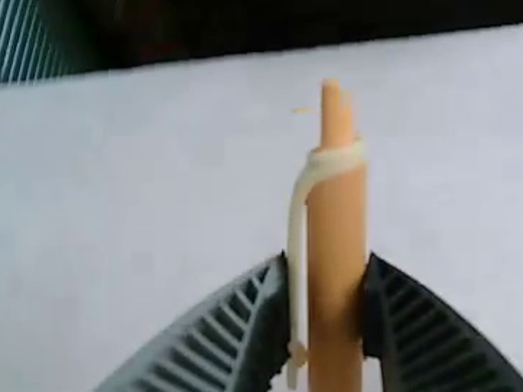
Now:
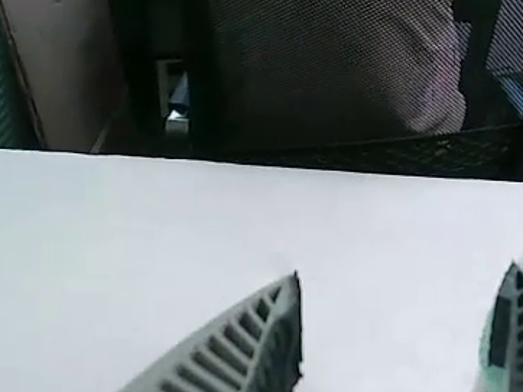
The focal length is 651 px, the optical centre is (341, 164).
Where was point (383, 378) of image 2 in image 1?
hidden
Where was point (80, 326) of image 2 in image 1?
hidden
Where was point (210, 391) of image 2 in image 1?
on the gripper
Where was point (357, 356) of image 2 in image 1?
hidden
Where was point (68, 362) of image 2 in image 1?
out of view
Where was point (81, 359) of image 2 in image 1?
hidden
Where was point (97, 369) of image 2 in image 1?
out of view
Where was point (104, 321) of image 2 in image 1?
hidden
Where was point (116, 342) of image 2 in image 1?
hidden
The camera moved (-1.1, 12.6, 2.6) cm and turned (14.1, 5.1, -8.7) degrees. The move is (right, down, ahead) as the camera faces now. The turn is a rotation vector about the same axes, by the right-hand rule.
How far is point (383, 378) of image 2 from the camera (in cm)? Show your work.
Match in image 1: hidden, so can't triangulate
Estimated depth ≈ 34.6 cm
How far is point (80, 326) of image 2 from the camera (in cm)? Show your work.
Match in image 1: hidden, so can't triangulate
Estimated depth ≈ 35.6 cm
